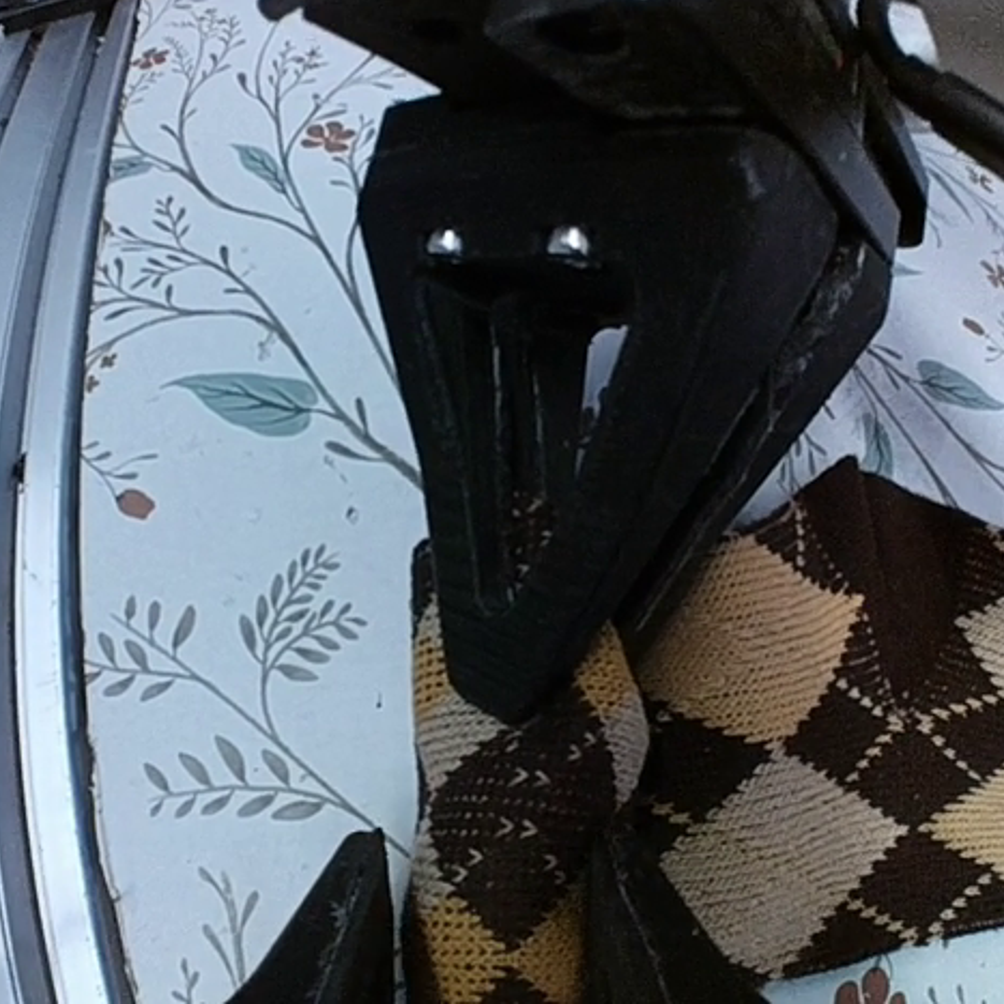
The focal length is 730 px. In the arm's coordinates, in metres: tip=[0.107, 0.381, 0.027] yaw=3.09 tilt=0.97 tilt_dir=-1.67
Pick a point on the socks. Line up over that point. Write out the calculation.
Socks: at (529, 833)
Spot straight below the gripper: (488, 857)
Error right in the image ≈ 0.005 m
Error up in the image ≈ 0.003 m
Image right, in the arm's axes = (cos(yaw), sin(yaw)) = (cos(3.09), sin(3.09)) = (-0.999, 0.052)
Image up, in the arm's axes = (-sin(yaw), cos(yaw)) = (-0.052, -0.999)
Move = error right × image right + error up × image up = 0.005 × (-0.999, 0.052) + 0.003 × (-0.052, -0.999) = (-0.005, -0.003) m
New position = tip + move = (0.107, 0.381) + (-0.005, -0.003) = (0.102, 0.378) m
Length of the move = √((-0.005)² + (-0.003)²) = 0.006 m
Lined up to begin with (within 0.02 m)? 0.006 < 0.02, so yes
